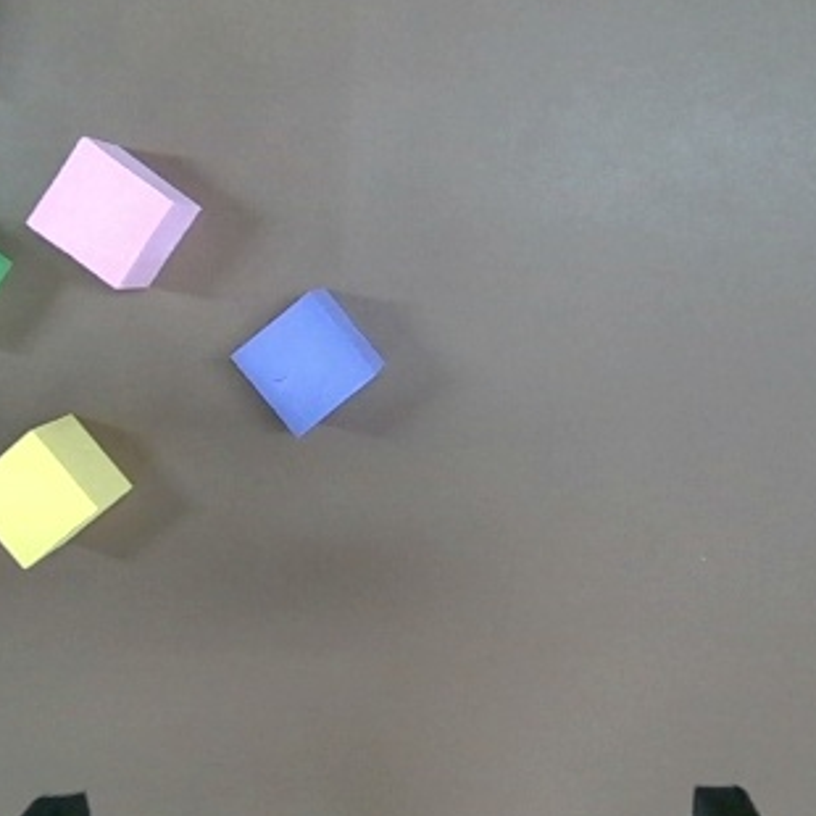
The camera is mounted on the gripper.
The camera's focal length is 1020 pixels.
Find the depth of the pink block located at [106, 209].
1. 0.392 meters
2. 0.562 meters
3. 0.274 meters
2
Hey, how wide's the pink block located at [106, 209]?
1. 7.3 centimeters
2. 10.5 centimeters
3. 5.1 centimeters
1
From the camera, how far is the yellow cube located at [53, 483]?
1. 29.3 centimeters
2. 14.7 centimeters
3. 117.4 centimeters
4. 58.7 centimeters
4
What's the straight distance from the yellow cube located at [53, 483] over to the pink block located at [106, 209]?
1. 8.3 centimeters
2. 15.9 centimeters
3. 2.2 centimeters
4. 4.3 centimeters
2
